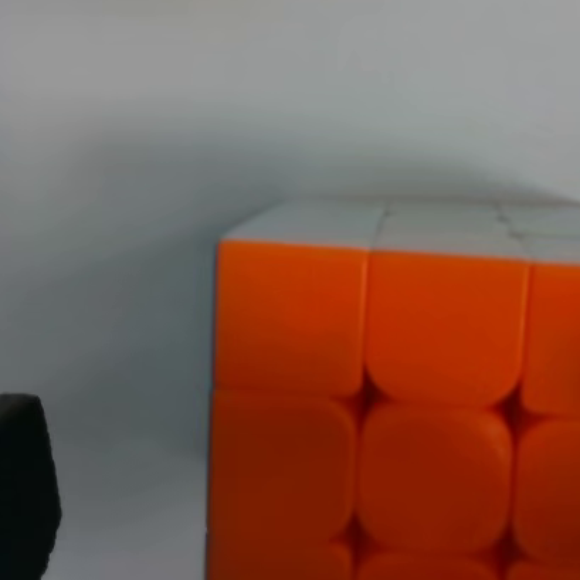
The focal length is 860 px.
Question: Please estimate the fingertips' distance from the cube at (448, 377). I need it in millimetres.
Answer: About 29 mm

